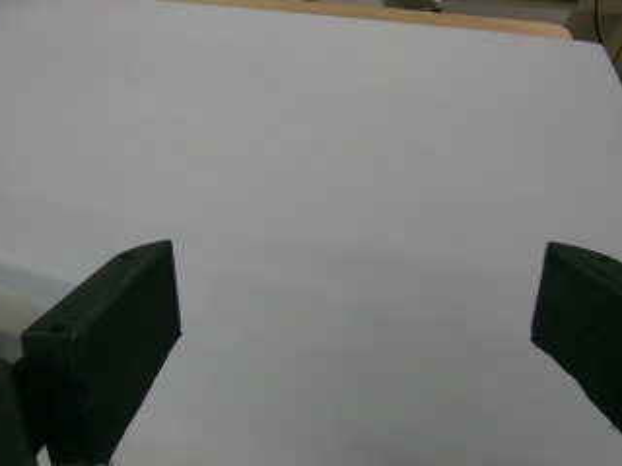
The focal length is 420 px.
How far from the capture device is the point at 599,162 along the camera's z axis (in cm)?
24.0

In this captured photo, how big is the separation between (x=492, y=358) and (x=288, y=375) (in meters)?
0.076

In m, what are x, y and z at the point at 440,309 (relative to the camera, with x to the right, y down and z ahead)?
(0.053, 0.031, 0.171)

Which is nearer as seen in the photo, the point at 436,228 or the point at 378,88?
the point at 436,228

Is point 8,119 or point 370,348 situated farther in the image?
point 8,119

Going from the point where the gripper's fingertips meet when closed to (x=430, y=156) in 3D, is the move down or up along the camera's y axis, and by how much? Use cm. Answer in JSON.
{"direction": "up", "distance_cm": 5.1}

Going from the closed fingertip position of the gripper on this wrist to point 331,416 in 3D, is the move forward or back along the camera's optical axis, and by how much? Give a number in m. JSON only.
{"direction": "forward", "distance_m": 0.030}

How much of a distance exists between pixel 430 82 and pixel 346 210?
6.07 inches

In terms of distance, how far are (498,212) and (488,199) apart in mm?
10

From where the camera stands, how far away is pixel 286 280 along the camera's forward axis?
7.21 inches

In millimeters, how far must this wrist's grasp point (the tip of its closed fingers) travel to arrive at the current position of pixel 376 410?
64

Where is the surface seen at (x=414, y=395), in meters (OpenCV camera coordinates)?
(0.036, 0.057, 0.147)

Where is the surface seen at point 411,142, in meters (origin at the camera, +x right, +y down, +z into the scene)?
(0.061, -0.055, 0.254)

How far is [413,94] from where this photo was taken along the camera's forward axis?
0.296 metres

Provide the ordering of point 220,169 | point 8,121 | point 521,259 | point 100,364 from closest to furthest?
point 100,364
point 521,259
point 220,169
point 8,121

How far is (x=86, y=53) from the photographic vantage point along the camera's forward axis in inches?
13.89

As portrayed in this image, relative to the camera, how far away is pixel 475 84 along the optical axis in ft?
1.004

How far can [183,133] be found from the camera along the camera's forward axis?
0.871 ft

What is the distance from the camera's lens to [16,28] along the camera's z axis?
0.394 meters

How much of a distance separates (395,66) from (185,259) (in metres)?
0.231

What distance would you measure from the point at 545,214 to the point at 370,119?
4.75 inches

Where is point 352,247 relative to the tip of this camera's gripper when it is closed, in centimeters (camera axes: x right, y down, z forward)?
(0.9, 0.0, 8.4)

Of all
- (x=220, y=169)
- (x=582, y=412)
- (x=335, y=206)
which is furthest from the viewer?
(x=220, y=169)

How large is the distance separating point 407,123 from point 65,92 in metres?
0.243

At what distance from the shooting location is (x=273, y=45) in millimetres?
357

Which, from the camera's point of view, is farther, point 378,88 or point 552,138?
point 378,88

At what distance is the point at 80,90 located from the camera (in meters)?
0.306
